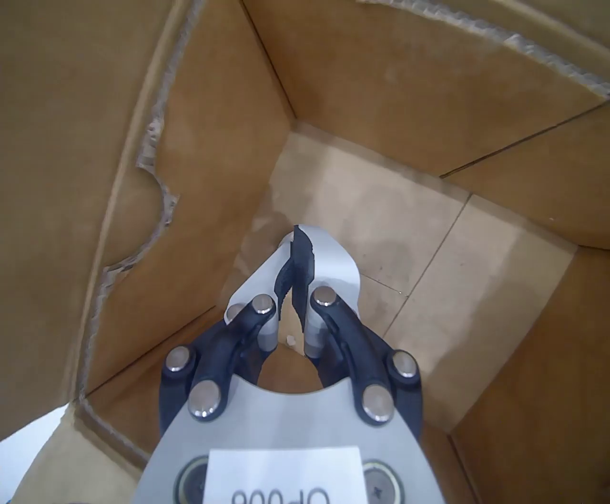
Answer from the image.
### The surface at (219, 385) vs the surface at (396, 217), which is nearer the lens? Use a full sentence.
From the camera's viewpoint, the closer of the surface at (219, 385) and the surface at (396, 217) is the surface at (219, 385).

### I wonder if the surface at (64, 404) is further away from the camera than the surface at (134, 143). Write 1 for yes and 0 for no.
1

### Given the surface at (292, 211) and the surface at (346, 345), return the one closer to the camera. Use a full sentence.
Between the surface at (292, 211) and the surface at (346, 345), the one more in the foreground is the surface at (346, 345).

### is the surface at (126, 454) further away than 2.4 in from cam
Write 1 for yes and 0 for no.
1

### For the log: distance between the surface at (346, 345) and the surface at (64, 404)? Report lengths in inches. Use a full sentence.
The distance from the surface at (346, 345) to the surface at (64, 404) is 6.1 in.

